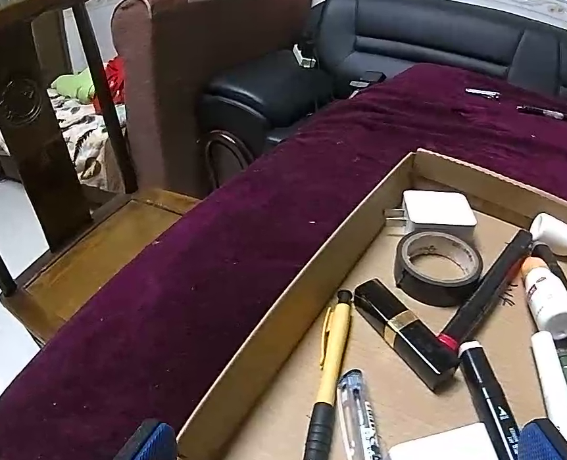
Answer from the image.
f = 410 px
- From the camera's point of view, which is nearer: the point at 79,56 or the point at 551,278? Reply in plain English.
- The point at 551,278 is nearer the lens.
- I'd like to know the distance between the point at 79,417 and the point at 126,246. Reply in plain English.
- 58.6 cm or so.
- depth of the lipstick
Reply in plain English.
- 19.4 cm from the camera.
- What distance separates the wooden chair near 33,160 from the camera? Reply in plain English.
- Maybe 65.2 cm.
